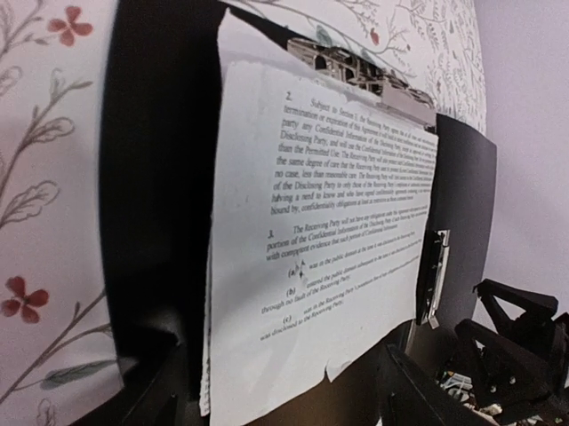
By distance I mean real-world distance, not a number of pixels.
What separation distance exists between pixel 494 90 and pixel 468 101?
241 millimetres

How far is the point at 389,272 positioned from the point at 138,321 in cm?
16.4

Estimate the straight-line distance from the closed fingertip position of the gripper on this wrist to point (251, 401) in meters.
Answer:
0.048

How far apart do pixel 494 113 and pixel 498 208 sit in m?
0.204

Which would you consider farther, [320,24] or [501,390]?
[501,390]

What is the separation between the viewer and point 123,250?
3.12 inches

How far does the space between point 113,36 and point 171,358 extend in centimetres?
9.8

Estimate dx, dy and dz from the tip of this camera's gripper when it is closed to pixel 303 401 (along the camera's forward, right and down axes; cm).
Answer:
(5.9, 1.2, 6.1)

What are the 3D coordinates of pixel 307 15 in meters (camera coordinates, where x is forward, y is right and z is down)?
(0.119, 0.012, -0.089)

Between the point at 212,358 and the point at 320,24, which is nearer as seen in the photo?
the point at 212,358

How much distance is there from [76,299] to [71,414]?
0.142ft

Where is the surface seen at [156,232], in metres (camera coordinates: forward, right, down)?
(0.086, -0.038, 0.007)

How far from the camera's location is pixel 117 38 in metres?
0.068

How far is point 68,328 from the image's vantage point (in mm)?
68

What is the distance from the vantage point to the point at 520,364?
143mm

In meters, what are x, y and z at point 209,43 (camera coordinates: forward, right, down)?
(0.089, -0.024, -0.056)

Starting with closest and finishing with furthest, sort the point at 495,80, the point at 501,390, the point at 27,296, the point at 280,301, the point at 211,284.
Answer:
the point at 27,296 < the point at 211,284 < the point at 280,301 < the point at 501,390 < the point at 495,80

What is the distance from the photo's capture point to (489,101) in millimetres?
515

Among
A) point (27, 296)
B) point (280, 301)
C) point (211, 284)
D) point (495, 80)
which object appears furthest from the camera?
point (495, 80)

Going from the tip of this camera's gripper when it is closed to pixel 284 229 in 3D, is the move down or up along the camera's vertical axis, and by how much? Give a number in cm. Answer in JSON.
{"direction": "up", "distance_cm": 4.4}

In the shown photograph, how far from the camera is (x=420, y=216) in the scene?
0.724 feet

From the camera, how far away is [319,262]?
0.449ft

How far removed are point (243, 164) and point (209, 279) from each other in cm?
3.9

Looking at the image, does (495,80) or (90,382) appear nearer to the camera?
(90,382)

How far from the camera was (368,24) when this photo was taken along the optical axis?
0.156 m

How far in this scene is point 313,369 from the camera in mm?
152

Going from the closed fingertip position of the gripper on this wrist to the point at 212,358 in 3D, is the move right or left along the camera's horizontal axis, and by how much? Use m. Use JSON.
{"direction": "left", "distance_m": 0.026}
